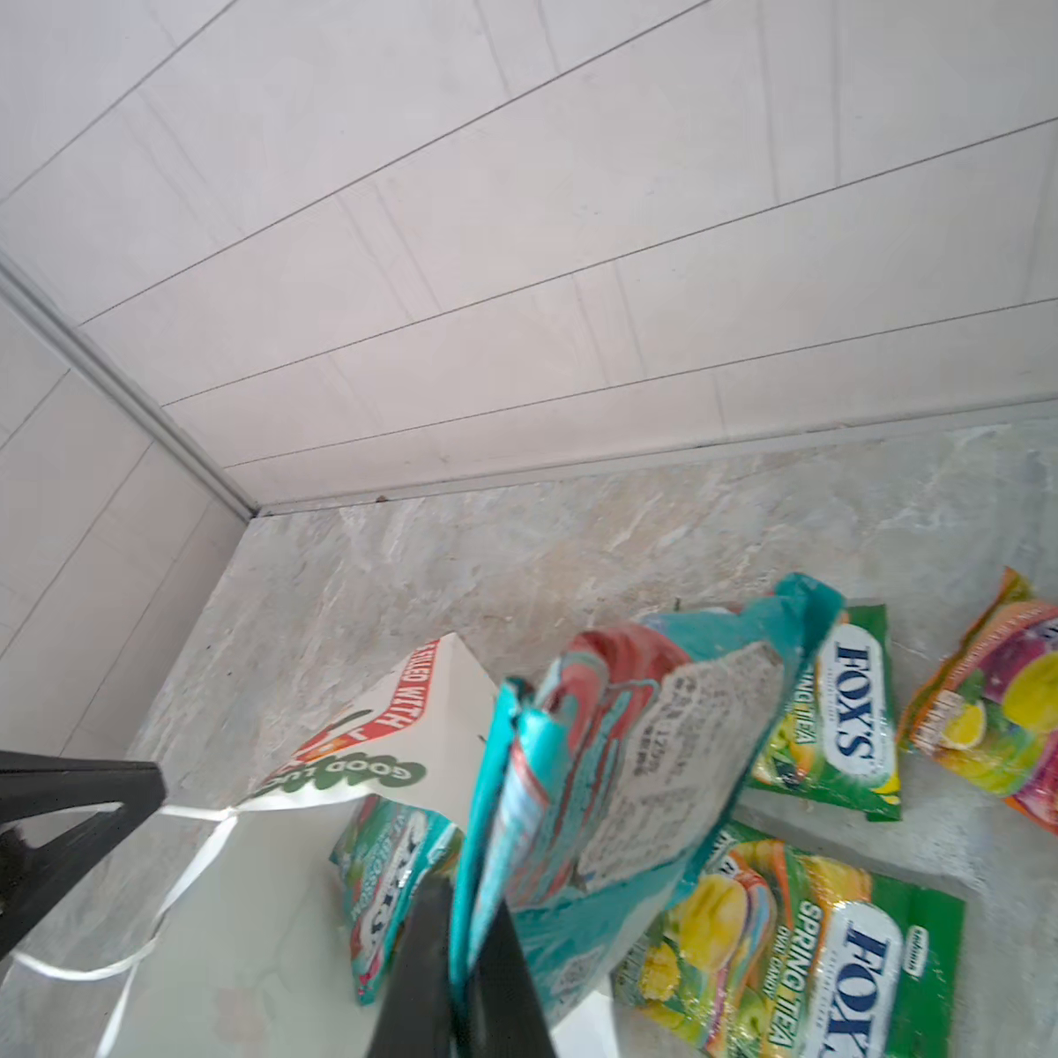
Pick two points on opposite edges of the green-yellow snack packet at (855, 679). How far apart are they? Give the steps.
Physical size ≈ 13.6 cm
Edges: (823, 801), (875, 604)
Size in the image = sqrt((875 - 823)^2 + (801 - 604)^2) = 204 px
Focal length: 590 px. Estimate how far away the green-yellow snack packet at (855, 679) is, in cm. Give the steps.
Depth = focal length * physical size / size in the image = 590 * 13.6 / 204 = 39.3 cm
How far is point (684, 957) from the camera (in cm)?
35.2
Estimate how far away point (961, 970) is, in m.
0.319
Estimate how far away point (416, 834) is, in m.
0.426
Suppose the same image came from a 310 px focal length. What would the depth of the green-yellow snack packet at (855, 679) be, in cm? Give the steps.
Depth = focal length * physical size / size in the image = 310 * 13.6 / 204 = 20.7 cm
